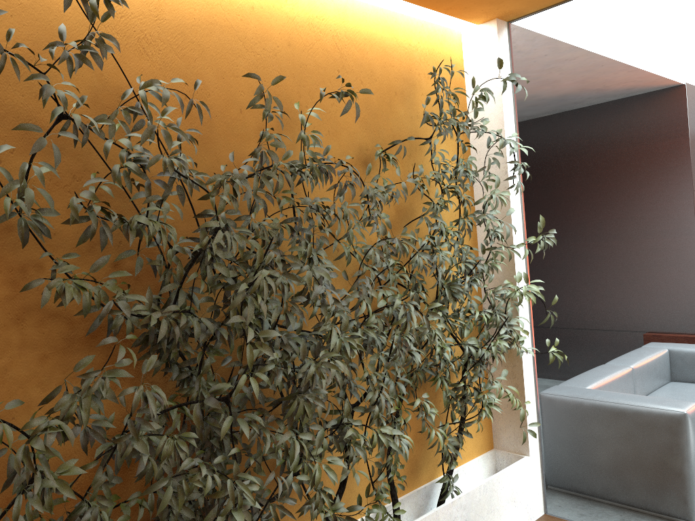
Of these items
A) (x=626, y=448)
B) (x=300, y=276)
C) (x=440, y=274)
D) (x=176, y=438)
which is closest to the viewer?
(x=176, y=438)

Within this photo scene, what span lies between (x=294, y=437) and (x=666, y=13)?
5.28m

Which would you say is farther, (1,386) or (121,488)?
(121,488)

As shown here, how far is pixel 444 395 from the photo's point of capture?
10.3 feet

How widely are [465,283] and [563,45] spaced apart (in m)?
2.13

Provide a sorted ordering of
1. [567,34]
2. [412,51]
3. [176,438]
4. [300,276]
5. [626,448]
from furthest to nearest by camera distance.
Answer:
1. [567,34]
2. [626,448]
3. [412,51]
4. [300,276]
5. [176,438]

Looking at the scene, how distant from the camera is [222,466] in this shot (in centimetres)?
225

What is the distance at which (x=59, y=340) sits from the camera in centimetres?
205

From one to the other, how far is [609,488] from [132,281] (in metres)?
3.13

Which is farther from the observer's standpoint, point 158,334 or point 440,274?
point 440,274

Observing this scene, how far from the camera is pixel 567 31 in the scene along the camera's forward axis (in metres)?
4.12

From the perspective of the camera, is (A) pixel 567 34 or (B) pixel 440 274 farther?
(A) pixel 567 34

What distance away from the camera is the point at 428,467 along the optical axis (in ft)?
11.0

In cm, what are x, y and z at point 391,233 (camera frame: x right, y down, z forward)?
(23, -14, 320)

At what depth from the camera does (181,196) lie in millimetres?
2128

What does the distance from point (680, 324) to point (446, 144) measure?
3.78 meters

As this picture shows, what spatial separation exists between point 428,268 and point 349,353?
128cm

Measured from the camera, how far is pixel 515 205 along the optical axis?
3.59 metres

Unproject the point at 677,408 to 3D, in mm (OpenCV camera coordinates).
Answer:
(1886, 847, 3438)

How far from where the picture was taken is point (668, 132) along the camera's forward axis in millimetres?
5832

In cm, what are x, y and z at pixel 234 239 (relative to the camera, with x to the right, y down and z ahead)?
(-41, -8, 217)

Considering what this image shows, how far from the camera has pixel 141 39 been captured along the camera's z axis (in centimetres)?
229

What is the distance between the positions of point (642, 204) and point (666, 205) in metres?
0.23
